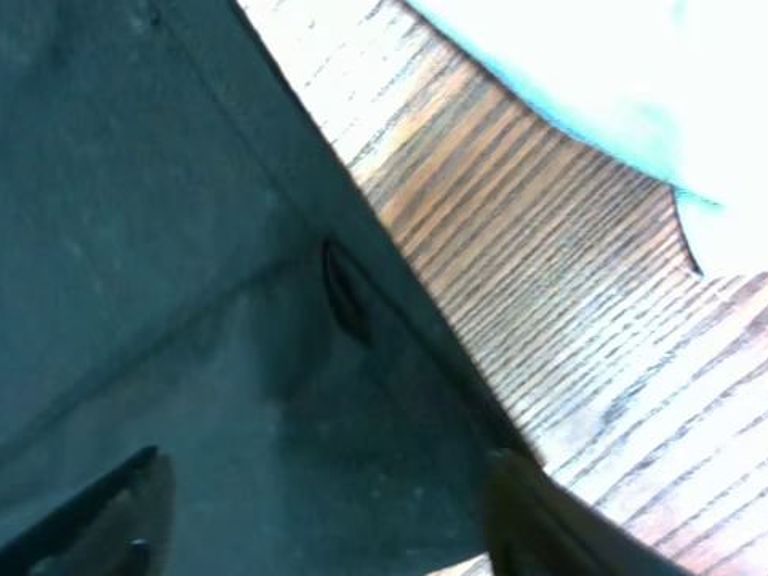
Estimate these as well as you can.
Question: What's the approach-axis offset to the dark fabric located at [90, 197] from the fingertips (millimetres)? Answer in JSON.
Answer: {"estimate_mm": 81}

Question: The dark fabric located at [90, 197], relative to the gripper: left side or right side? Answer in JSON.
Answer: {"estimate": "left"}

